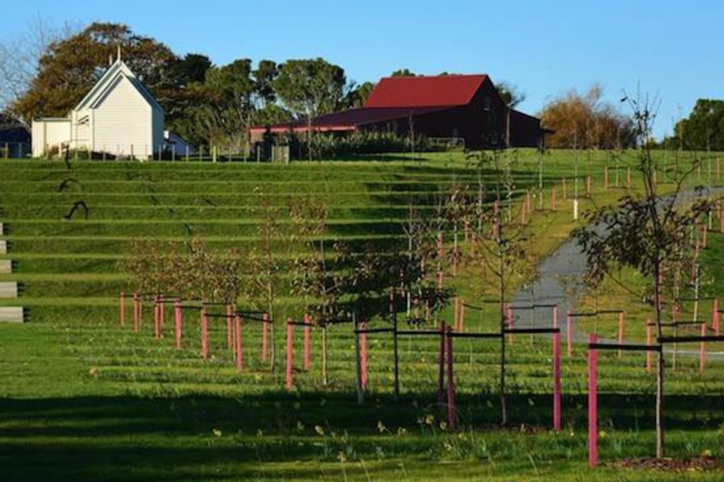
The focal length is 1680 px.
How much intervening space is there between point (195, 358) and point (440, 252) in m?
7.31

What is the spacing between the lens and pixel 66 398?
28.9 metres

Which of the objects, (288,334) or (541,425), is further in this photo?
(288,334)

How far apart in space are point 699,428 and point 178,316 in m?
21.9

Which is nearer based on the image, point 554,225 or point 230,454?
point 230,454

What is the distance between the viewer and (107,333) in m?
49.9

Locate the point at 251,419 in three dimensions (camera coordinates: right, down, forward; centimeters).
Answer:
(-165, 268, 2506)

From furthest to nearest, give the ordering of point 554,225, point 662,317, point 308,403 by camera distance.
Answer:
1. point 554,225
2. point 662,317
3. point 308,403

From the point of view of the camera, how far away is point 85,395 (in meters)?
29.5

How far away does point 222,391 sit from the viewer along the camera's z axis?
29879 millimetres

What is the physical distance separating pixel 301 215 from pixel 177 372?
777 cm

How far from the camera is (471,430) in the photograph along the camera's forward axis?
22378mm

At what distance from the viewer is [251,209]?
79.6m

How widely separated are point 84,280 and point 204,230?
1086 centimetres

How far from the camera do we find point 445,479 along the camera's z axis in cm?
1795

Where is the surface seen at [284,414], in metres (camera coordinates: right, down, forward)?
(-1.21, 2.70, 25.95)

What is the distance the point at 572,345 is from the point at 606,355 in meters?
6.66

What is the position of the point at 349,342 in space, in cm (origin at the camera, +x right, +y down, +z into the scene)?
(-36, 292, 4824)

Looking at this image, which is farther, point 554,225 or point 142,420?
point 554,225

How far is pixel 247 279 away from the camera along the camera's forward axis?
164 feet

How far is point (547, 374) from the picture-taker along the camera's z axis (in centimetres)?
3587

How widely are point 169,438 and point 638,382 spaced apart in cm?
1326

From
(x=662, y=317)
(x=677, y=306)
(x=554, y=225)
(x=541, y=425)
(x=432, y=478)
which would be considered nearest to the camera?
(x=432, y=478)
